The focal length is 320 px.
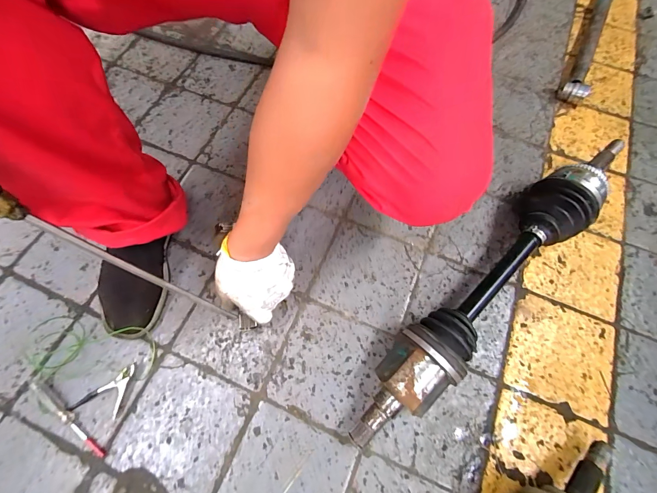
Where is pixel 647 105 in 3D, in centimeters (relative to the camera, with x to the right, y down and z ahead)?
(68.9, -30.5, 68.5)

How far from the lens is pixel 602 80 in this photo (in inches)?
28.18

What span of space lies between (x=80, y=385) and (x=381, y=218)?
0.52 metres

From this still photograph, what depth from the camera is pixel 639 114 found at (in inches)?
26.39

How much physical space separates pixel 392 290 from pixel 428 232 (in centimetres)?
12.5

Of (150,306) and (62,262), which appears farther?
(62,262)

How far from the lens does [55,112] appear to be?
0.891 feet

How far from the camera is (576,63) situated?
0.72m

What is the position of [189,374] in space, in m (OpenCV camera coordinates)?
(-0.198, 0.183, 0.452)

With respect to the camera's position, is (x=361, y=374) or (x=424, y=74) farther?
(x=361, y=374)

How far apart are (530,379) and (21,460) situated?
69.6cm

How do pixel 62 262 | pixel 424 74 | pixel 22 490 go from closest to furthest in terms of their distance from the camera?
1. pixel 424 74
2. pixel 22 490
3. pixel 62 262

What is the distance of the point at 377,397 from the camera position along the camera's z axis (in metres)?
0.41

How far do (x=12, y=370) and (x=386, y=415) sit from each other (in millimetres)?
525

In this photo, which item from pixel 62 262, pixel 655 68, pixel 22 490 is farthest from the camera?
pixel 655 68

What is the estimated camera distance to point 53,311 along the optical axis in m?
0.49

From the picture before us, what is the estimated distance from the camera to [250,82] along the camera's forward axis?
2.246ft

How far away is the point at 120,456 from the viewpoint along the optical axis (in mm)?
412

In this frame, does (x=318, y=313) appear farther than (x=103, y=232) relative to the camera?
Yes

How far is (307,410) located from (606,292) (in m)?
0.50

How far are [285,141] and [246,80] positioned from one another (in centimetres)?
51.3

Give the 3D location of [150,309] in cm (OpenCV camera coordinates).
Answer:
(-25.8, 9.2, 46.0)

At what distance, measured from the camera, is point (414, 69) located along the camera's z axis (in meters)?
0.30
